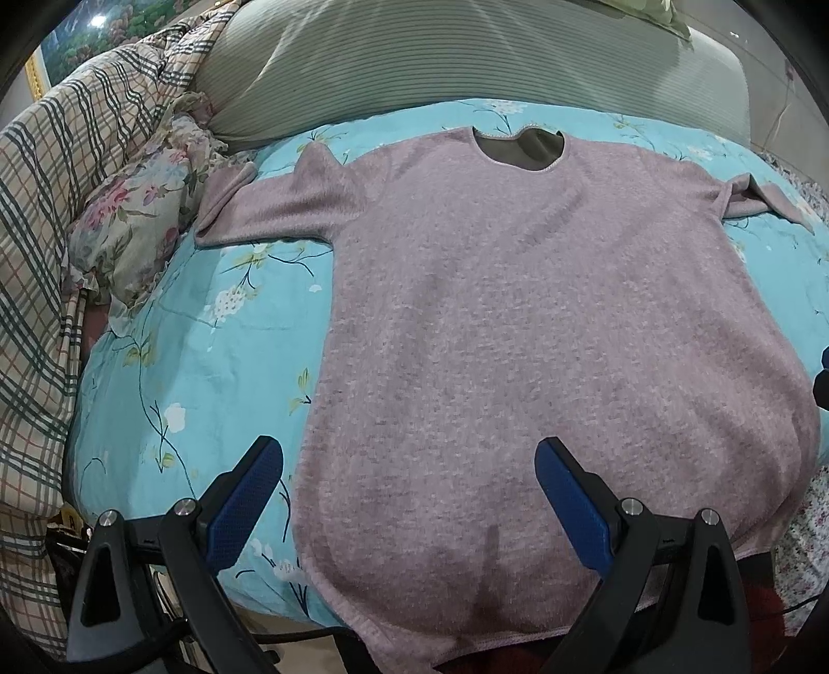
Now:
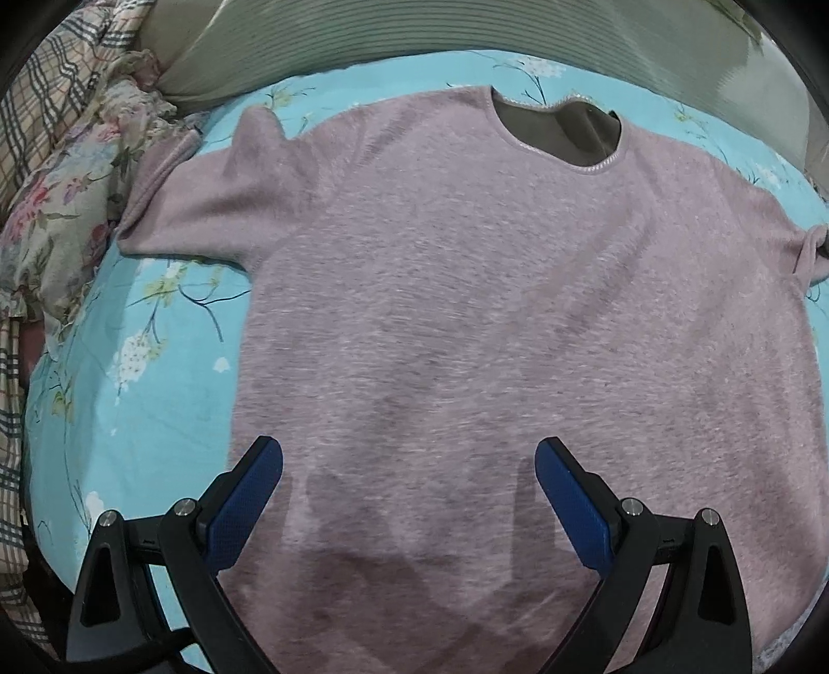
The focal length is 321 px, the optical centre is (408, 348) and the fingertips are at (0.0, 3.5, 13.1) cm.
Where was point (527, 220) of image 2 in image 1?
[499, 200]
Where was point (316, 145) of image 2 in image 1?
[358, 171]
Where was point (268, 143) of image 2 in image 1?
[331, 165]
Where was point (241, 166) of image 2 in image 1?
[309, 181]
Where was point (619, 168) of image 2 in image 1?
[562, 167]
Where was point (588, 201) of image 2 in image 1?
[538, 188]
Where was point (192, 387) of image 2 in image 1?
[290, 307]
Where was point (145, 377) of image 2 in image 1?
[243, 309]
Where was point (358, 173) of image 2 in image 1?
[392, 184]
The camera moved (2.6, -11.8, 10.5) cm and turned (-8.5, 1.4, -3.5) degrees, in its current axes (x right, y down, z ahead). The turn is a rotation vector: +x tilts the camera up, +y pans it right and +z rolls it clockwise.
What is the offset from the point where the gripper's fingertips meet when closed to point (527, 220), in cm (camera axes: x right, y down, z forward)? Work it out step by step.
Match in image 1: (499, 200)
Lens distortion: too large to triangulate
Depth by eye ≈ 18.0 cm
Right of the camera ≈ 7.4 cm
Down from the camera ≈ -8.1 cm
Offset = (right, down, depth) − fingertips = (7.4, -8.1, 18.0) − (0.0, 3.5, 13.1) = (7.4, -11.6, 4.9) cm
Between the fingers? no
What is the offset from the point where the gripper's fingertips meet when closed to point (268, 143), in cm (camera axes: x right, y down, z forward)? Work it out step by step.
Match in image 1: (331, 165)
Lens distortion: too large to triangulate
Depth by eye ≈ 21.1 cm
Right of the camera ≈ -11.8 cm
Down from the camera ≈ -17.4 cm
Offset = (right, down, depth) − fingertips = (-11.8, -17.4, 21.1) − (0.0, 3.5, 13.1) = (-11.8, -20.9, 8.0) cm
Between the fingers? no
